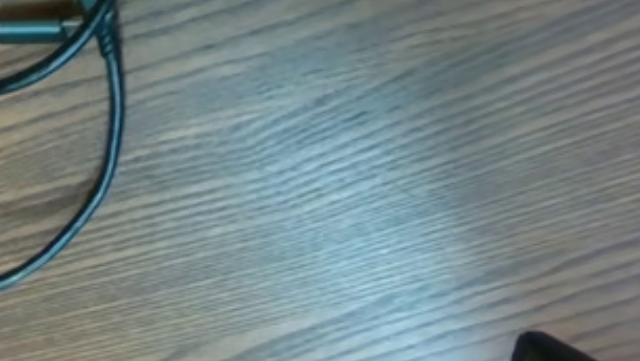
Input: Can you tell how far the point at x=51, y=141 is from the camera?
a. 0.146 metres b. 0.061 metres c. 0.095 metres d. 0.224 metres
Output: d
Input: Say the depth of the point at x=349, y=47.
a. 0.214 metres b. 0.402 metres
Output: a
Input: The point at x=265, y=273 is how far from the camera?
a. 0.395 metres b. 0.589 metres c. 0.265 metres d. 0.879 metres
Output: c
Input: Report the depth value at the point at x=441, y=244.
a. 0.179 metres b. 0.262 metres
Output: b
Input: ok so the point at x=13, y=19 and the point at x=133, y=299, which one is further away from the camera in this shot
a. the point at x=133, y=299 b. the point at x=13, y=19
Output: a
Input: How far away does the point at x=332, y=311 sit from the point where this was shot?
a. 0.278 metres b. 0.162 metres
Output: a
